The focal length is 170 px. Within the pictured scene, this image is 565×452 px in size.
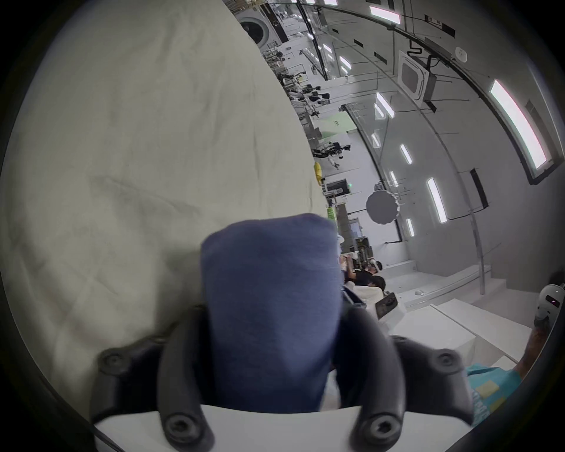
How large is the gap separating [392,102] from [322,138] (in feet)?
16.914

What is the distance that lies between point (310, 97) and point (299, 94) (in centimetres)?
54.6

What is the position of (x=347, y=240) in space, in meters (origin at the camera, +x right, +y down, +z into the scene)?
(1.475, 0.332, 3.634)

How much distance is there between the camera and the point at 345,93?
5.308 meters

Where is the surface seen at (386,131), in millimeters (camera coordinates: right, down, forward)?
(6018, -5493, 7469)

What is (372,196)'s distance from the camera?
3567mm

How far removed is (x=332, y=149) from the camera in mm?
4239

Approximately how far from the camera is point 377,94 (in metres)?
3.999

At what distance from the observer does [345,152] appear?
455.8 cm

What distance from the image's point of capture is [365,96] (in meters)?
5.369

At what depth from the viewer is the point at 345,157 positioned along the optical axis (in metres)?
4.635

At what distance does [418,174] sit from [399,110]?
319.1 centimetres

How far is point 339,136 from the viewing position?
4.891 m

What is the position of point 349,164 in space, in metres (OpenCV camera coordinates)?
(2.070, -1.933, 4.735)

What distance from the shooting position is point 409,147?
19.722 ft
